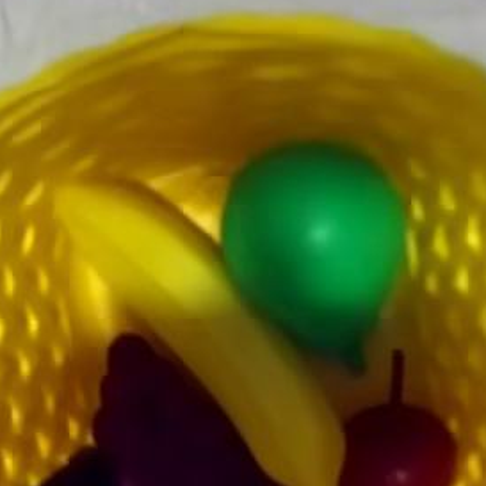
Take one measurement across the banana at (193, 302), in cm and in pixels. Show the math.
Actual span ≈ 13.4 cm
Opposite edges: (90, 182), (338, 469)
Apparent span = sqrt((338 - 90)^2 + (469 - 182)^2) = 379 px
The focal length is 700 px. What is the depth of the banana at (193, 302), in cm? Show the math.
Distance = focal length * actual span / apparent span = 700 * 13.4 / 379 = 24.7 cm
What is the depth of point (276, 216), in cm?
22.0
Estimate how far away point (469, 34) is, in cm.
27.5
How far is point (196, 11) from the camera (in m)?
0.259
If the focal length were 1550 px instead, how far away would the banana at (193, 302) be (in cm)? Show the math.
Distance = focal length * actual span / apparent span = 1550 * 13.4 / 379 = 54.8 cm
